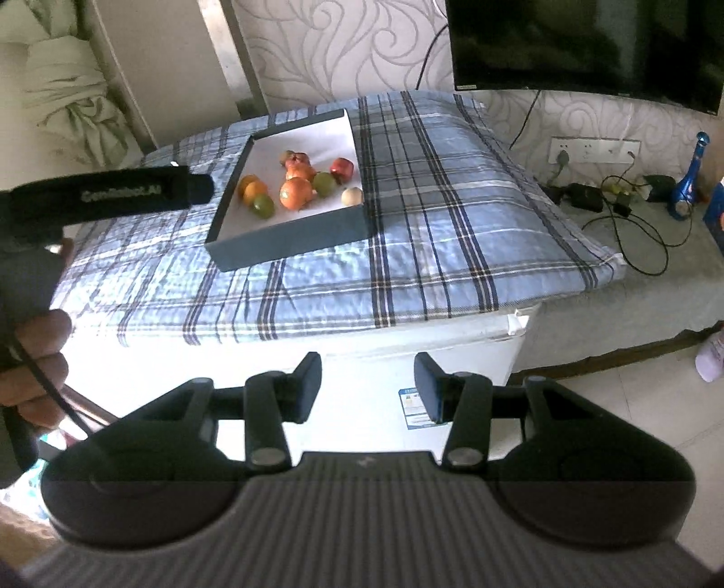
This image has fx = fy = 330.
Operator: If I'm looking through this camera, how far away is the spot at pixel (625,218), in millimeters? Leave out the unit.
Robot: 782
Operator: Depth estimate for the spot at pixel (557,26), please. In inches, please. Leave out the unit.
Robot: 19
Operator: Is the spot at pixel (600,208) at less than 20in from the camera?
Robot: No.
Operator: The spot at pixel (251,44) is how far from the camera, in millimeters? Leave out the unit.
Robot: 618
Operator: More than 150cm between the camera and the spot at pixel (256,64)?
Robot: No.
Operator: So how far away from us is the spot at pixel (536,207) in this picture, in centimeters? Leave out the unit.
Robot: 35
